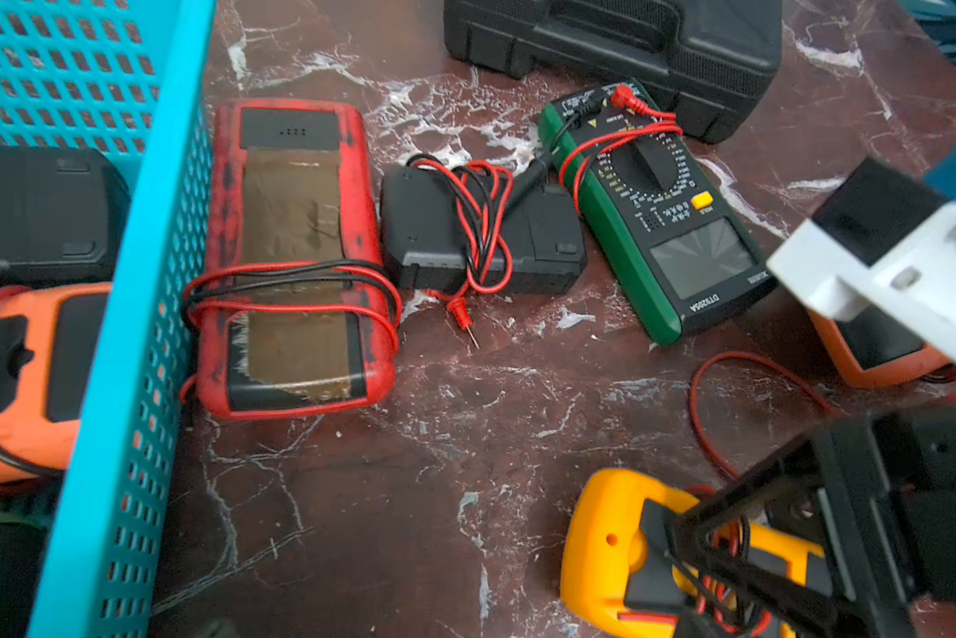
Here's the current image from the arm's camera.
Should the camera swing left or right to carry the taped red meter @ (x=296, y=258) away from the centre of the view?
right
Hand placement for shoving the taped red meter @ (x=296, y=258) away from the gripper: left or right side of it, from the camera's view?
right
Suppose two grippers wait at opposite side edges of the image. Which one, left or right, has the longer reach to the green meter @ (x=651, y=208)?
left
